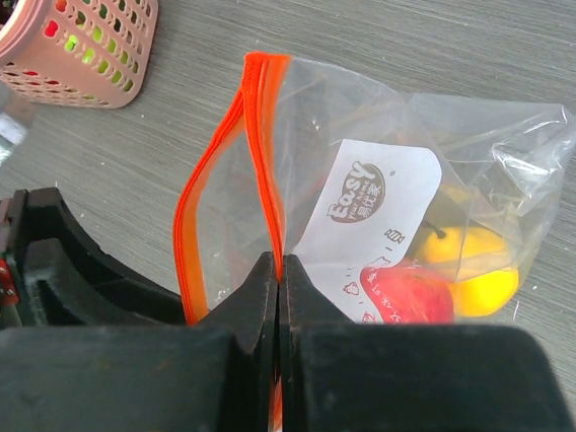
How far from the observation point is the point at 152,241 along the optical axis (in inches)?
17.11

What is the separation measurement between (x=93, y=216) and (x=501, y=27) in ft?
1.53

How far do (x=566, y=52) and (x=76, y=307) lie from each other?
1.392 ft

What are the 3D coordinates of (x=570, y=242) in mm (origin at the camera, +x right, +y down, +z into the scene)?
(238, 23, 335)

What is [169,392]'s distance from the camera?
0.101ft

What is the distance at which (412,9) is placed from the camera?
1.280 ft

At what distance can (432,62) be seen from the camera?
0.38 meters

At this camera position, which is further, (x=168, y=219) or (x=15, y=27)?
(x=168, y=219)

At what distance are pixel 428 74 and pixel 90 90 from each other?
33.5cm

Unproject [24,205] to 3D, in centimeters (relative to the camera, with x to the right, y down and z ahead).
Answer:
(-11.3, -0.5, 16.9)

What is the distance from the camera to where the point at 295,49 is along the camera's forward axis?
16.38 inches

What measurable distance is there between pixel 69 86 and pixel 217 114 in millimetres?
145

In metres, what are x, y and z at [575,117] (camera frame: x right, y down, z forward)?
(0.249, -0.086, 0.343)

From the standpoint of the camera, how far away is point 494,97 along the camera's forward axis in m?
0.36

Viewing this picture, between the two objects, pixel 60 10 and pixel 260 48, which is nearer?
pixel 60 10

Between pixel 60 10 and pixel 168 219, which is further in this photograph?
pixel 168 219

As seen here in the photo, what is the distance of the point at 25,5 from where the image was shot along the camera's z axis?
0.28 m

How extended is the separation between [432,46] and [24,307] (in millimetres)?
388

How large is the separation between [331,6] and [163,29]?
0.20 m

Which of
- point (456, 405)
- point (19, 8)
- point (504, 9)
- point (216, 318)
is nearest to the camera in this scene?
point (456, 405)

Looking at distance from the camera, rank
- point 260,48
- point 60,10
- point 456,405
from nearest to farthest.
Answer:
point 456,405, point 60,10, point 260,48

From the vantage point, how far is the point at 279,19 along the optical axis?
425 millimetres

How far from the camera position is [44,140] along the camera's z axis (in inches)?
19.18
